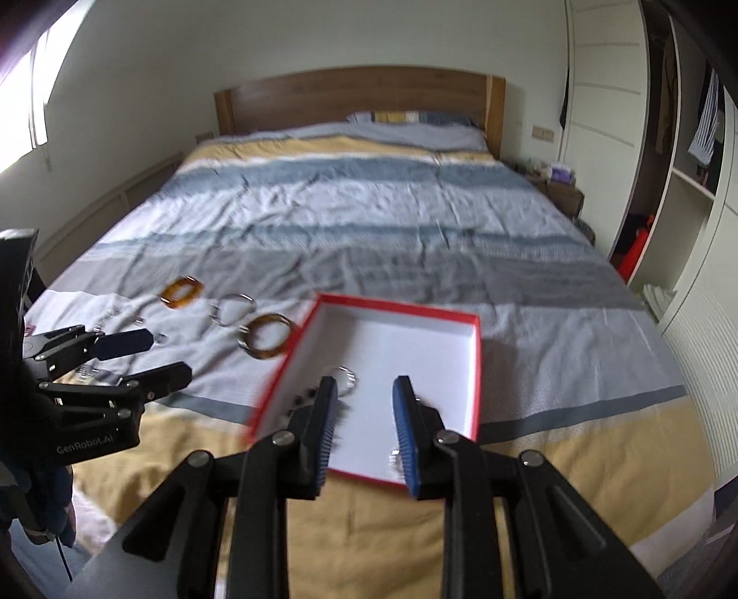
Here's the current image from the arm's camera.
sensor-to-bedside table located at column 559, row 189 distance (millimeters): 1238
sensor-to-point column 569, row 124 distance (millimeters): 1175
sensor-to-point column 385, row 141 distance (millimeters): 1214
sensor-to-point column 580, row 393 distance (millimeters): 262
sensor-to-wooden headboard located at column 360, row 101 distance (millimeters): 1342
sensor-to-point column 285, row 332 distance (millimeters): 371
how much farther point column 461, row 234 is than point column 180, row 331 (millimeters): 186
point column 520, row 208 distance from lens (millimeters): 680
